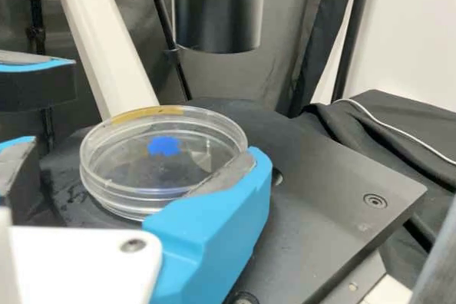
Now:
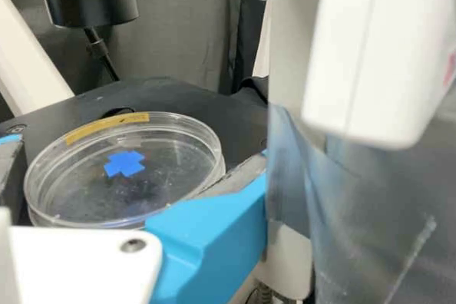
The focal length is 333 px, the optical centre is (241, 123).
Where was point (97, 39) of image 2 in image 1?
[175, 47]
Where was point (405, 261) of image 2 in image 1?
out of view
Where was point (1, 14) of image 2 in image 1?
[106, 17]
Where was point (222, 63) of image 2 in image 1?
[283, 83]
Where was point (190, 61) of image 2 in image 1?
[252, 77]
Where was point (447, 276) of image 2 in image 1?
out of view
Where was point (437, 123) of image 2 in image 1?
out of view
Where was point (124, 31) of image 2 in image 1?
hidden
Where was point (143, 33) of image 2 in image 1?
hidden
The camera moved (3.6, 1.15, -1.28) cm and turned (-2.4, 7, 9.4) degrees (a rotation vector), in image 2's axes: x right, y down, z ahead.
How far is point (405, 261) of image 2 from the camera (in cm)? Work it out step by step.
In image 1: out of view, so can't triangulate
Depth ≈ 8.2 cm
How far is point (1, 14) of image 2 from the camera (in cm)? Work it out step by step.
In image 1: (106, 17)
Lens distortion: small
With the camera's turn undone = (106, 17) rotated by (2.4, -7, -9.4) degrees = (35, 23)
Disparity in x = 35 - 1 = 34 px
Pixels from centre = 35 - 241 = -206 px
Depth = (focal length * move right - pixels from centre * move ahead) / disparity = (333 * 3.6 - (-206) * (-1.28)) / 34 = (1198.8 - 263.68) / 34 = 935.12 / 34 = 27.5 cm
